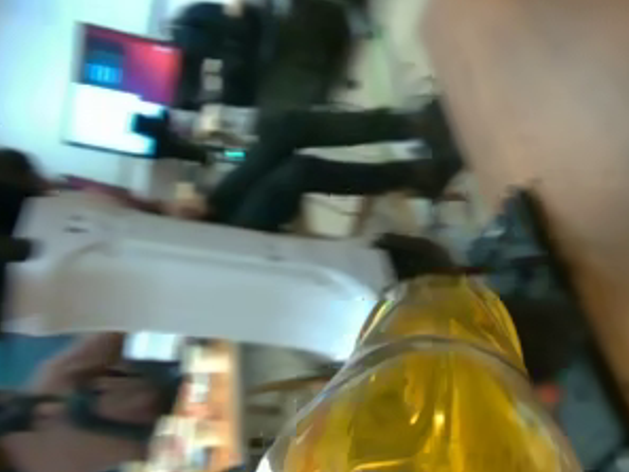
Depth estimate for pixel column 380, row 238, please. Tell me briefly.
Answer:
Around 435 mm.
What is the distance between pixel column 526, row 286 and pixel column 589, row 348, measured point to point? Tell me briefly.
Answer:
Roughly 68 mm in a straight line.
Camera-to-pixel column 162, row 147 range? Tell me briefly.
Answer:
Maybe 3355 mm.
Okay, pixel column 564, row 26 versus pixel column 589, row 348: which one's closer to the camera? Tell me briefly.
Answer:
Pixel column 589, row 348, it seems.
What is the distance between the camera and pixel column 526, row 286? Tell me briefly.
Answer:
511 mm.
